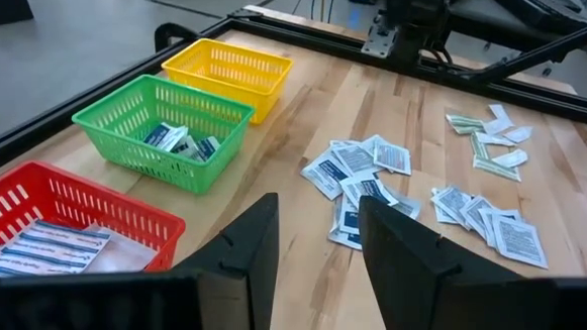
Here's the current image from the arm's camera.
- In an unaltered print of this photo, which half, right or left, should you tell a friend to check for the part of the red basket @ column 37, row 192?
A) left
B) right
- A
- Which vertical edge of the picture, left or right, is nearest to the green basket @ column 152, row 101?
A) left
B) right
- A
- To tow the green basket @ column 152, row 101 further from the centre of the photo, which side of it should the rope be tied to, left or right?
A) right
B) left
- B
